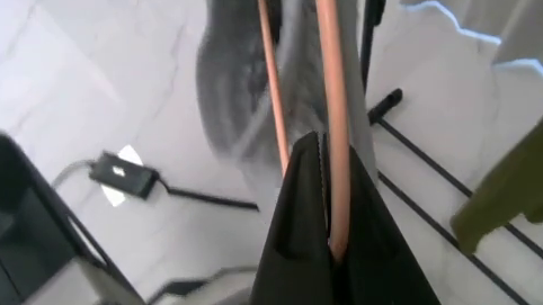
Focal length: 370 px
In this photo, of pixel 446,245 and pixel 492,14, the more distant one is pixel 492,14.
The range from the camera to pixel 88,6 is 1.64 m.
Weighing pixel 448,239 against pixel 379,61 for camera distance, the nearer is pixel 448,239.
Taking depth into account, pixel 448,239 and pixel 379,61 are 0.67 m apart.
